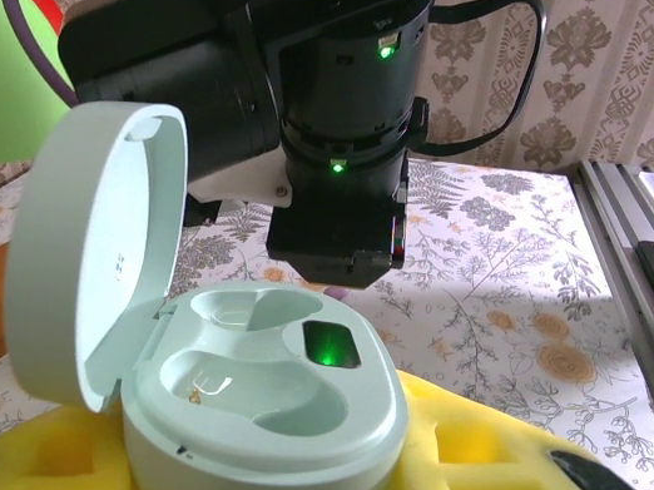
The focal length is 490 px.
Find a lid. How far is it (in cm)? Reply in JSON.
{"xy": [83, 174], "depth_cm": 5.5}
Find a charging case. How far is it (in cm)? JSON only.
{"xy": [258, 390], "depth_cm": 6.8}
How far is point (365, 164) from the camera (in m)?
0.209
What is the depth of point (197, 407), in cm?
5.9
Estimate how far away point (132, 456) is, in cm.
6.1
